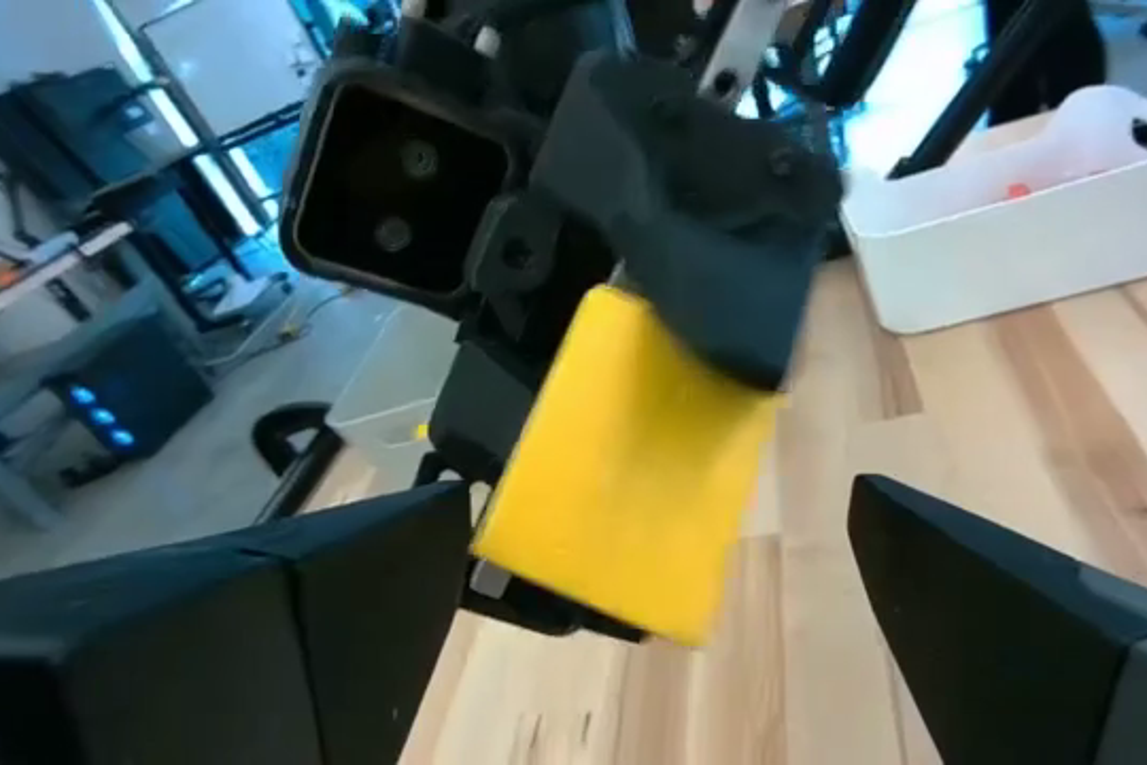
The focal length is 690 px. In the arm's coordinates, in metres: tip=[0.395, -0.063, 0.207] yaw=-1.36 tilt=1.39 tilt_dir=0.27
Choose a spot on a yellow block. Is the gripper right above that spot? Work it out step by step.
Yellow block: at (631, 457)
Where the gripper would land: (659, 509)
Error right in the picture ≈ 0.000 m
Error up in the picture ≈ 0.000 m
Picture right, in the arm's axes = (cos(yaw), sin(yaw)) = (cos(-1.36), sin(-1.36)) = (0.209, -0.978)
Picture up, in the arm's axes = (-sin(yaw), cos(yaw)) = (0.978, 0.209)
Move = error right × picture right + error up × picture up = 0.000 × (0.209, -0.978) + 0.000 × (0.978, 0.209) = (0.000, 0.000) m
New position = tip + move = (0.395, -0.063) + (0.000, 0.000) = (0.395, -0.063) m
Distance to move = √(0.000² + 0.000²) = 0.000 m
Lined up (within 0.02 m)? 0.000 < 0.02, so yes
